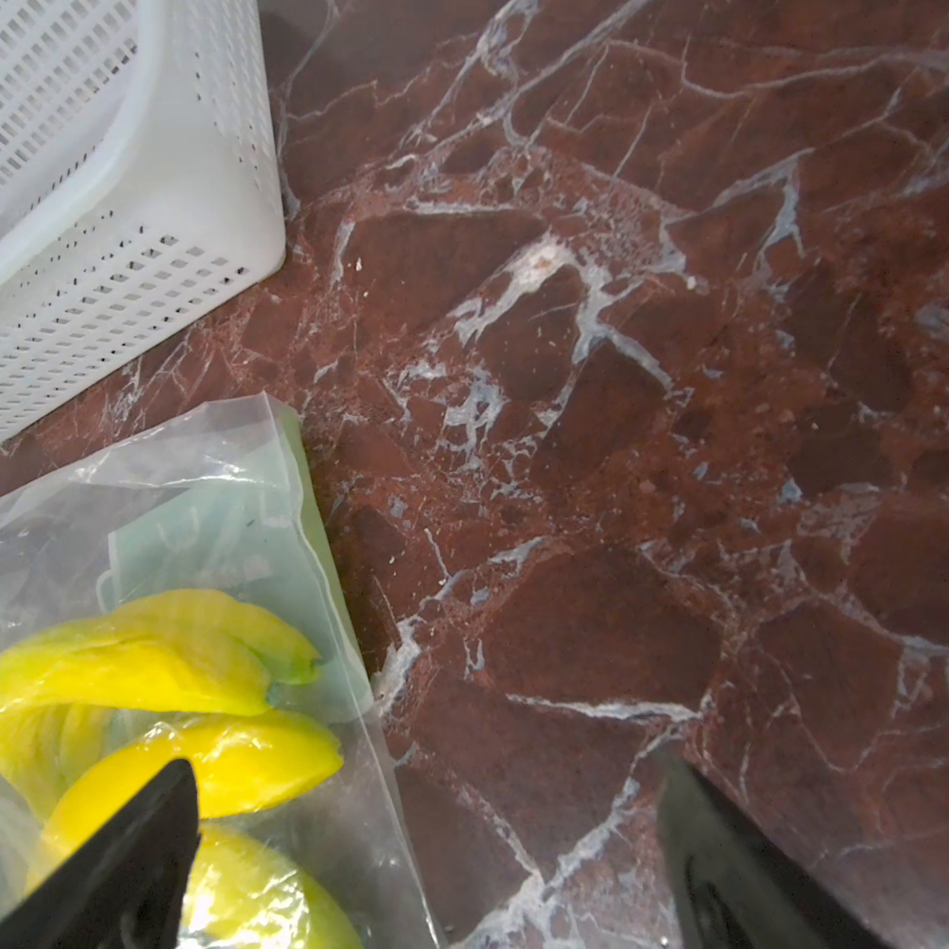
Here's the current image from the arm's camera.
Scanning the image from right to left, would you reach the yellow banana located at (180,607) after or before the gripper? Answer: after
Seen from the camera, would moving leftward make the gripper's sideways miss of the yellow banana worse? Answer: no
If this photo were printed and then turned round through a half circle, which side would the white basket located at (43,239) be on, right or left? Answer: right
